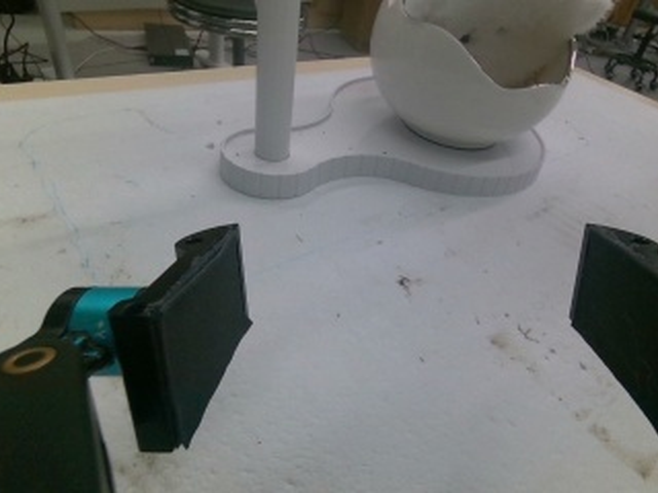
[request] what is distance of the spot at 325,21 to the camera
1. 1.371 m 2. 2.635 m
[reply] 2
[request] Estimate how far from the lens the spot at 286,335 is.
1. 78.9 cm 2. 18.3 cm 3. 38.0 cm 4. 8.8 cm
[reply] 2
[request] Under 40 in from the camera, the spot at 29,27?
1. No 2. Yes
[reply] 1
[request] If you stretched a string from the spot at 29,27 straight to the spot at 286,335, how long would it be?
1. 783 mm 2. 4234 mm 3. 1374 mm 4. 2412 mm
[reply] 4
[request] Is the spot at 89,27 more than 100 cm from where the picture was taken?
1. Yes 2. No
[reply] 1
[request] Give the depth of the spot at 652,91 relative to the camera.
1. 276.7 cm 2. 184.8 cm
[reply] 1
